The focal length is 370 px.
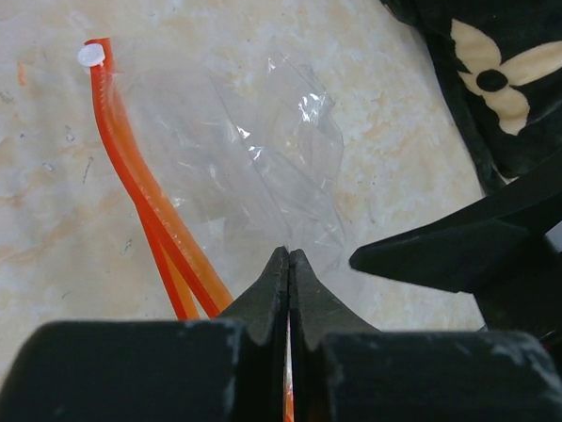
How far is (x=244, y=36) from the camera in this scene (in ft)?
1.058

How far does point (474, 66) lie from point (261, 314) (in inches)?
17.57

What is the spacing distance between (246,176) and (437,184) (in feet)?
0.852

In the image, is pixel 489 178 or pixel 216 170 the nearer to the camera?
pixel 216 170

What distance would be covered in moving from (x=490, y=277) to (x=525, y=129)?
326 mm

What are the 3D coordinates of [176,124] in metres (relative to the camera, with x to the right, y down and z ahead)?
(-0.079, -0.065, 0.279)

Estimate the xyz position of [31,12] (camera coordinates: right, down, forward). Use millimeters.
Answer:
(-161, -128, 238)

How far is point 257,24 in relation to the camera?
33.2cm

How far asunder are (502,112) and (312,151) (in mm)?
259

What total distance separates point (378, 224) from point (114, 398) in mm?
368

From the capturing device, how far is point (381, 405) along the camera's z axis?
3.0cm

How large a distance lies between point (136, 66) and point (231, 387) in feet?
0.932

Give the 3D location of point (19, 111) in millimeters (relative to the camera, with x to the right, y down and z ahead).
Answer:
(-161, -61, 227)

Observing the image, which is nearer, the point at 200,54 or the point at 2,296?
the point at 2,296

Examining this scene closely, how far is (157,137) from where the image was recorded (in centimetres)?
27.1

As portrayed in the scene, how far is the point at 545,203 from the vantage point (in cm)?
15.4

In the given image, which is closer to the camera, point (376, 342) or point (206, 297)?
point (376, 342)

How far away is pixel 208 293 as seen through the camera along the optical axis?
164 millimetres

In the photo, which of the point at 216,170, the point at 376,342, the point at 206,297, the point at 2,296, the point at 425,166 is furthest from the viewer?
the point at 425,166

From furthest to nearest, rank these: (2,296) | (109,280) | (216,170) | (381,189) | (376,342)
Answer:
(381,189) > (216,170) > (109,280) > (2,296) > (376,342)

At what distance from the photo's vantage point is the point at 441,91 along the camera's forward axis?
0.473 m

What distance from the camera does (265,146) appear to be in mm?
316

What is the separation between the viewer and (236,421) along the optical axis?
39 millimetres
